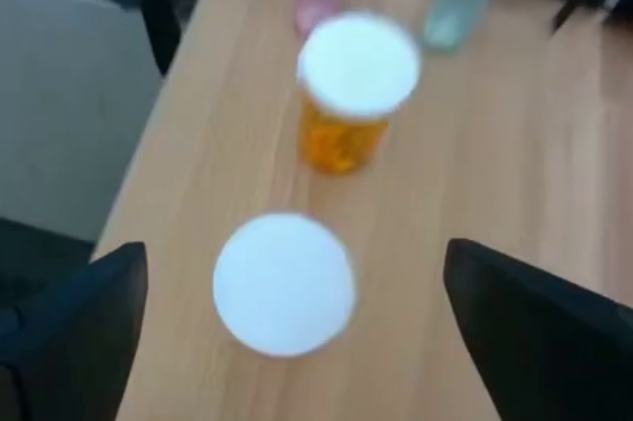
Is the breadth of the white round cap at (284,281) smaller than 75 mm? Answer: Yep
